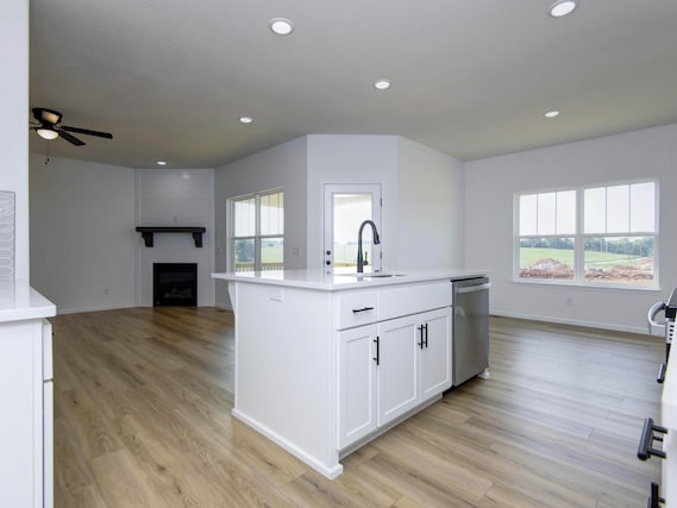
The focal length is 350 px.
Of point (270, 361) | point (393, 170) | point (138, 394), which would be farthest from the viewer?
point (393, 170)

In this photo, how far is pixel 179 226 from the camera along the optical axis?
680cm

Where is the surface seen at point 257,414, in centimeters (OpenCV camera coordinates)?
(-50, 99, 216)

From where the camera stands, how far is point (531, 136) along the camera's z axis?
4787mm

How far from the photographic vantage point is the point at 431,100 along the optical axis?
12.0ft

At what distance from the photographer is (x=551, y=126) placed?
173 inches

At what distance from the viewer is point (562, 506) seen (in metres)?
1.52

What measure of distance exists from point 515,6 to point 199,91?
9.16 feet

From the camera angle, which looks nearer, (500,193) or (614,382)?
(614,382)

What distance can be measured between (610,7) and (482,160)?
3.90 metres

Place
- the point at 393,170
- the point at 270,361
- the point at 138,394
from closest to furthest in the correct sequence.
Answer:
the point at 270,361, the point at 138,394, the point at 393,170

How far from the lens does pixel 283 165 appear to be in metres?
5.21

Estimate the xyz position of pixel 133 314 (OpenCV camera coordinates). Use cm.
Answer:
(-349, 104, 600)

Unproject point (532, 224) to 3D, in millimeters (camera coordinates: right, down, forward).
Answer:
(3126, -480, 5579)

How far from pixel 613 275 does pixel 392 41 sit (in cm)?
451

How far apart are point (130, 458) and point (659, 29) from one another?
4.34 meters

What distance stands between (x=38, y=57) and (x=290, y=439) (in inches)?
138

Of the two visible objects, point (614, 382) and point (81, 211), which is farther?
point (81, 211)

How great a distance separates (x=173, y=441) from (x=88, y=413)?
2.63 feet

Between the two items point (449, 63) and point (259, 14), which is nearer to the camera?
point (259, 14)

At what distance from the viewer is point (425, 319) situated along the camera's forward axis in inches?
89.9

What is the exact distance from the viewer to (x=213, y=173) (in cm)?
687

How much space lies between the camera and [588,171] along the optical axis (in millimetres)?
4948
